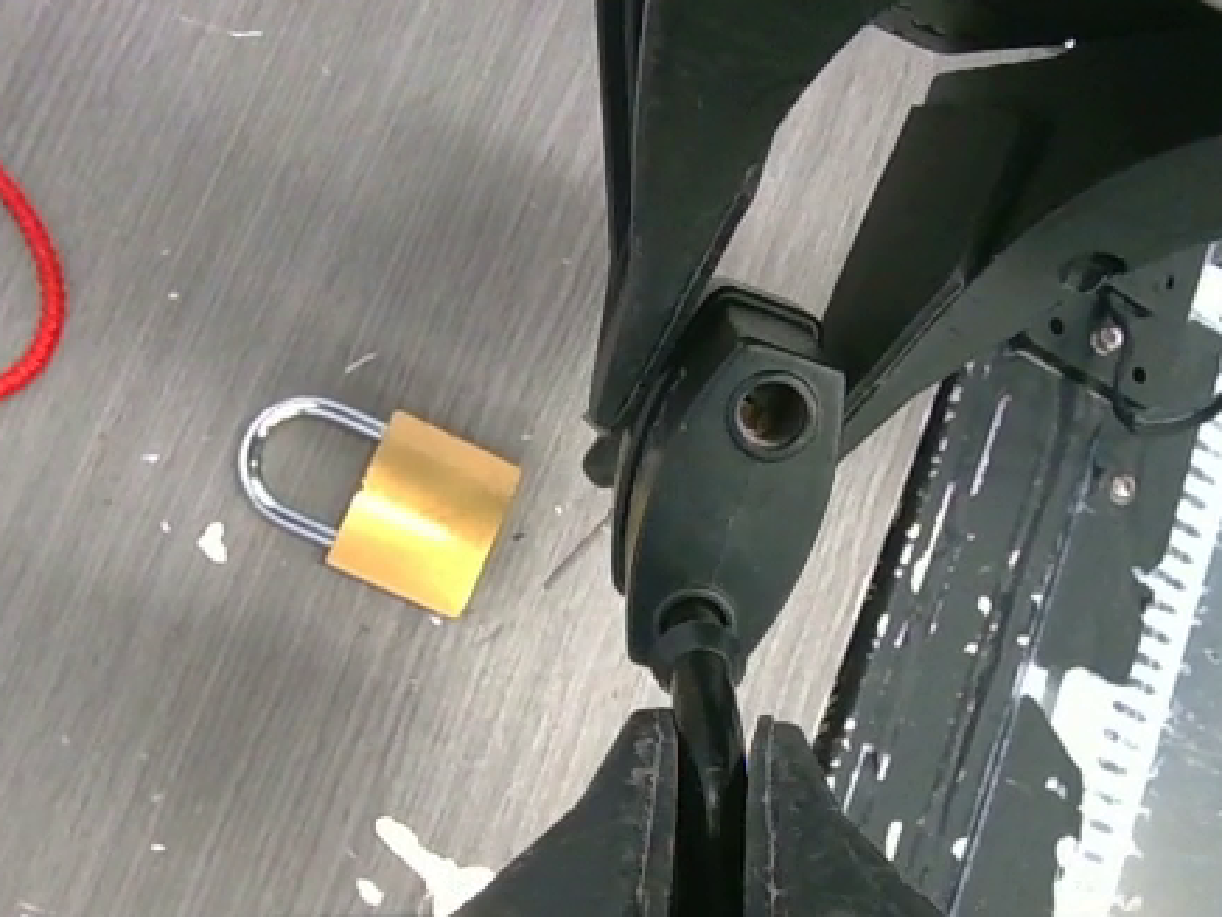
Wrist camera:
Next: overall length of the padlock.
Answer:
Approximately 0.074m.
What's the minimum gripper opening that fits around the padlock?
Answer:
0.047m, roughly.
